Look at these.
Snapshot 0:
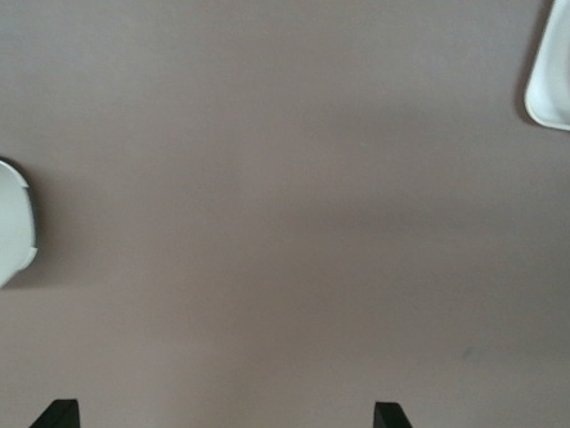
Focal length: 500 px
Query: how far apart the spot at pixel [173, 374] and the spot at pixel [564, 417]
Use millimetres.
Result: 550 mm.
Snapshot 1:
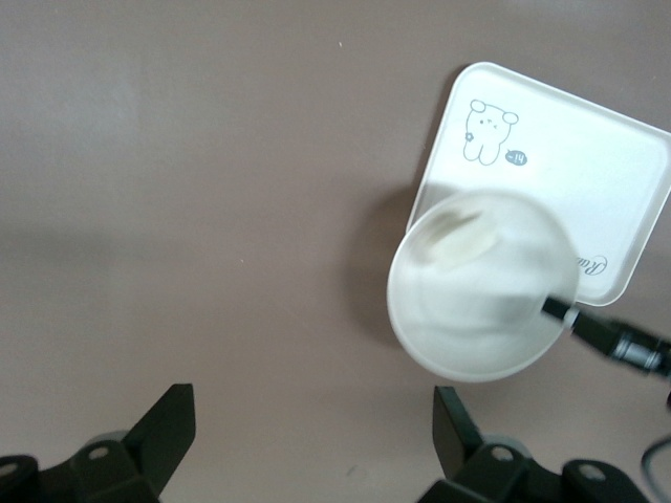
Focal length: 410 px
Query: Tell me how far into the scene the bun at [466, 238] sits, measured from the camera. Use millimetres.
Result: 447 mm.
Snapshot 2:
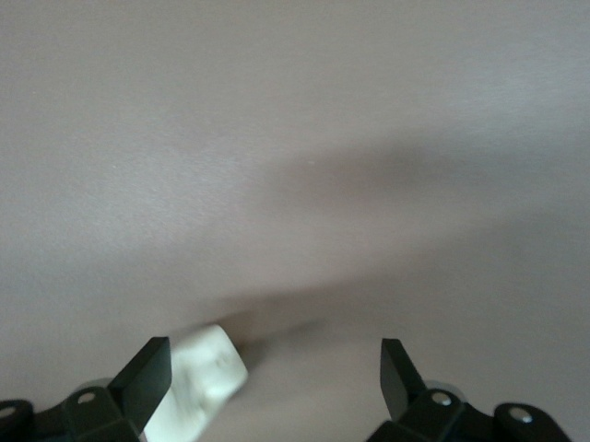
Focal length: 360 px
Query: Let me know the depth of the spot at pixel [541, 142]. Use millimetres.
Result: 181 mm.
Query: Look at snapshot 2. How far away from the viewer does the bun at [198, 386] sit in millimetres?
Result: 172 mm.
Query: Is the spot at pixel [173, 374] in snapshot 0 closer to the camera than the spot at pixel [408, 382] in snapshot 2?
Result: No.
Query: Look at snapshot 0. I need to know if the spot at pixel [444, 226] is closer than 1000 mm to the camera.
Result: Yes.
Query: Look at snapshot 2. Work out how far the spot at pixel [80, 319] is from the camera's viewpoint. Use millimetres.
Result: 202 mm.
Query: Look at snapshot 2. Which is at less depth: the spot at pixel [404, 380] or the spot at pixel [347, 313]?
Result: The spot at pixel [404, 380].
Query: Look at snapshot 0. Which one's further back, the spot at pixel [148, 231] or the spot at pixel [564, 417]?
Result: The spot at pixel [564, 417].
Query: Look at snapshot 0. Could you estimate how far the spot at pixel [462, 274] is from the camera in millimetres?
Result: 627 mm.
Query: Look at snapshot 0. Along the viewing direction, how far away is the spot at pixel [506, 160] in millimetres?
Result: 594 mm.
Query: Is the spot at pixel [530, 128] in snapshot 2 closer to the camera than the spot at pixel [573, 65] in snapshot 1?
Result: Yes.
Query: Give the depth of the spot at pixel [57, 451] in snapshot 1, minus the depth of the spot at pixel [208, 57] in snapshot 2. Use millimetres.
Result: 277 mm.
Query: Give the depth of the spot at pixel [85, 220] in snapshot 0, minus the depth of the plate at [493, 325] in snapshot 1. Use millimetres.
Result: 89 mm.
